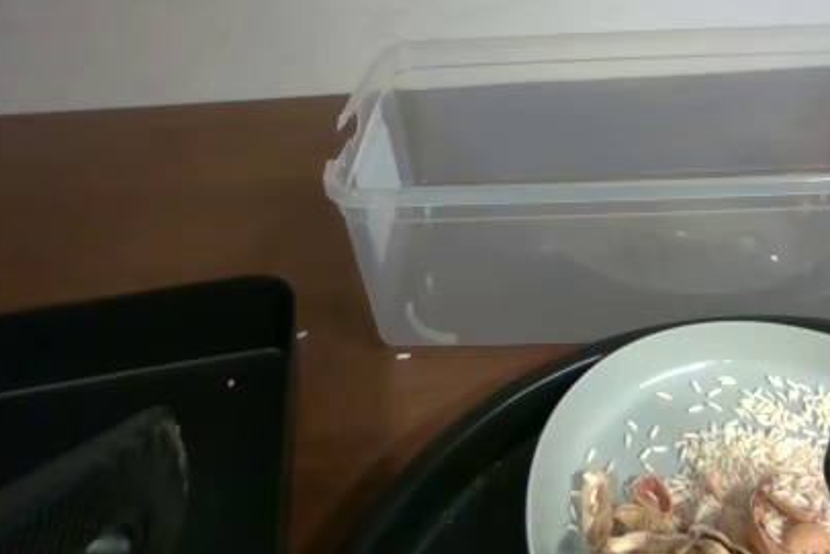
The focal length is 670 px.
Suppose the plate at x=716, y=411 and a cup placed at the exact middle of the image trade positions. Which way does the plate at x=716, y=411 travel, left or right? left
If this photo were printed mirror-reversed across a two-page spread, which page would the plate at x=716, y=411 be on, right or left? left
